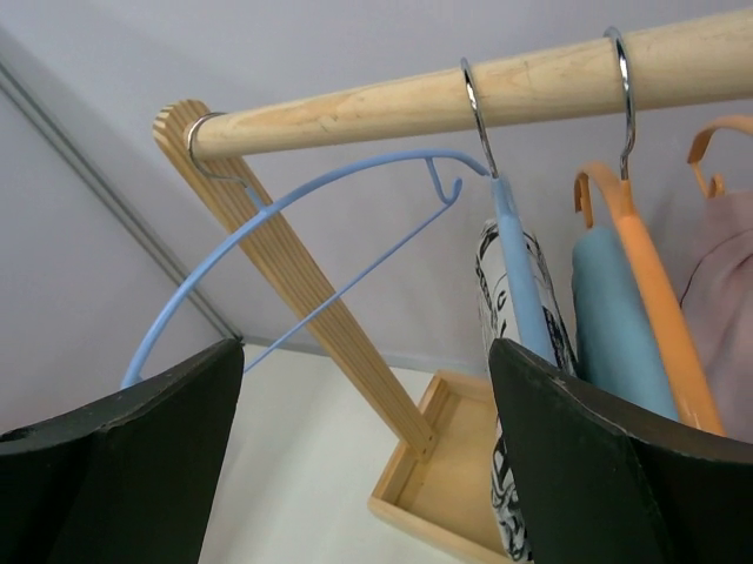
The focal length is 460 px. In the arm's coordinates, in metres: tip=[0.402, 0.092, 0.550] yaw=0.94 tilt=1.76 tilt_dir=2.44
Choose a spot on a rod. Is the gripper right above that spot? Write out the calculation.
Rod: pixel (697, 61)
Going straight down, the gripper lands: below the picture
Gap right in the picture ≈ 0.133 m
Gap up in the picture ≈ 0.069 m
Picture right, in the arm's axes = (cos(yaw), sin(yaw)) = (cos(0.94), sin(0.94)) = (0.590, 0.808)
Picture up, in the arm's axes = (-sin(yaw), cos(yaw)) = (-0.808, 0.590)
Move = gap right × picture right + gap up × picture up = 0.133 × (0.590, 0.808) + 0.069 × (-0.808, 0.590) = (0.023, 0.148) m
New position = tip + move = (0.402, 0.092) + (0.023, 0.148) = (0.425, 0.240) m
Length of the move = √(0.023² + 0.148²) = 0.150 m
Lined up (within 0.02 m)? 0.150 ≥ 0.02, so no
